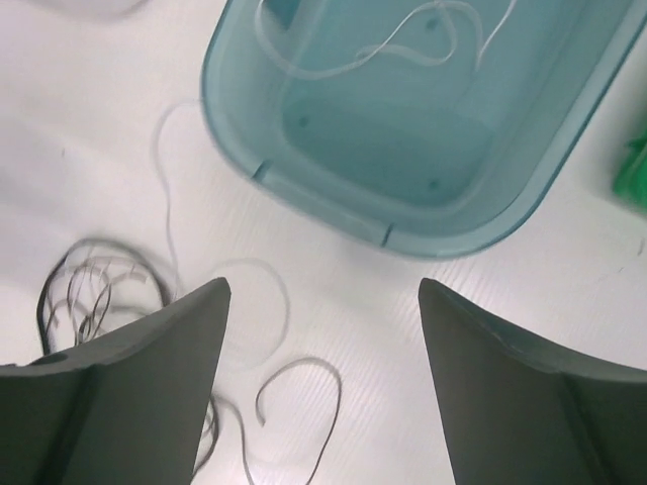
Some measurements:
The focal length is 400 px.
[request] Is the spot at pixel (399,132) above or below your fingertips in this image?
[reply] In the image, the spot at pixel (399,132) is above the fingertips.
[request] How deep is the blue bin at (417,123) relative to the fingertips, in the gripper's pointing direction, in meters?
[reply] 0.222 m ahead.
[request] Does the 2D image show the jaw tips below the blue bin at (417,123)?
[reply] Yes.
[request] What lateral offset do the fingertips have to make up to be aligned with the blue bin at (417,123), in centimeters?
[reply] 8.2 cm right, approximately.
